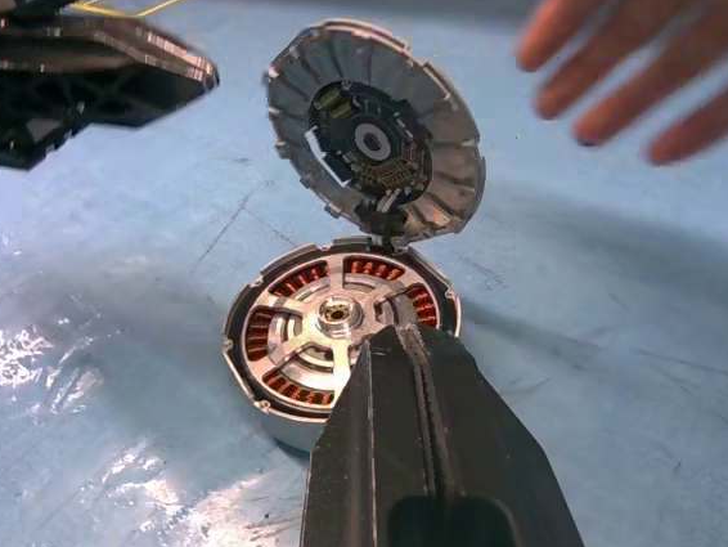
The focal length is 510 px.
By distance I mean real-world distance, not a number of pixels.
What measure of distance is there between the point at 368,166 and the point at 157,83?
0.075m

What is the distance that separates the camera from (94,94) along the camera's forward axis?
155 mm

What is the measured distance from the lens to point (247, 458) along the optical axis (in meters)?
0.200

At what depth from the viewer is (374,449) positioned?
6.3 centimetres

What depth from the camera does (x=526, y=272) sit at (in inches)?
10.32

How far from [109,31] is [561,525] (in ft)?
0.533

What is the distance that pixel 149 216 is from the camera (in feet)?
1.094

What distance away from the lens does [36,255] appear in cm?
31.8

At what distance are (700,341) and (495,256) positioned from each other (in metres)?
0.098

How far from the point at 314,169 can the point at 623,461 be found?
0.159 meters

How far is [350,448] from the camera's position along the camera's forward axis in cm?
6.6

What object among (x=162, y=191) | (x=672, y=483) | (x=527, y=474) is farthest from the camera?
(x=162, y=191)

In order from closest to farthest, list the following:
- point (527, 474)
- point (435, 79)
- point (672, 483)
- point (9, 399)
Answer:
point (527, 474)
point (435, 79)
point (672, 483)
point (9, 399)

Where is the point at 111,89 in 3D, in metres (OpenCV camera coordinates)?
(-0.077, -0.056, 0.152)

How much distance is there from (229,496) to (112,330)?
120mm

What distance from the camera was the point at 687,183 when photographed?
29.3 centimetres

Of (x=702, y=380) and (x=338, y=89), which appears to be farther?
(x=702, y=380)

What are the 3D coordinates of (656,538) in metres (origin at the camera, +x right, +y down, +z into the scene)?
(0.097, 0.088, 0.168)

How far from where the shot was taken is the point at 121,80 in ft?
0.491

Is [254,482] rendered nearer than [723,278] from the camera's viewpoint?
Yes

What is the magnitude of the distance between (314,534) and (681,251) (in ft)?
0.859

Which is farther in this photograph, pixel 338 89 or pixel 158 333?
pixel 158 333

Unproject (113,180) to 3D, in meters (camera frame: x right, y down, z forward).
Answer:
(-0.187, -0.069, 0.373)
